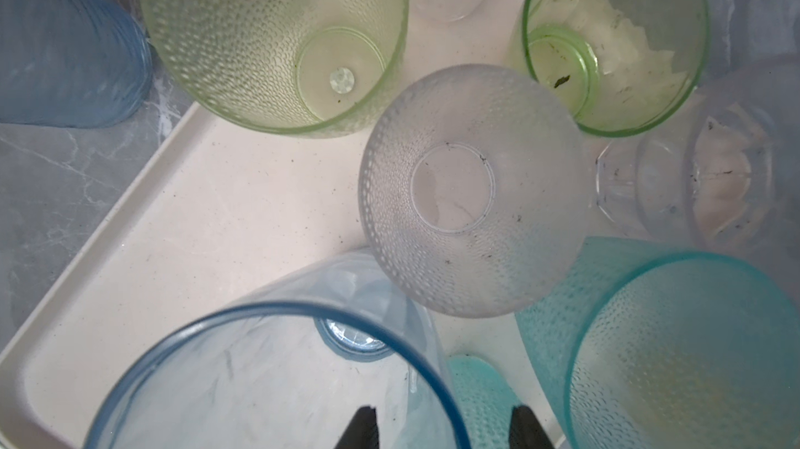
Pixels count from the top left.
The vertical direction in the picture that takes the tray seen at (191, 215) to the light-blue tumbler seen at (191, 438) is down.
Compared with the tray seen at (191, 215), the jaws are further to the right in the image.
In the image, the sideways direction away from the light-blue tumbler seen at (191, 438) for the gripper is right.
toward the tray seen at (191, 215), the camera-relative depth direction for the light-blue tumbler seen at (191, 438): farther
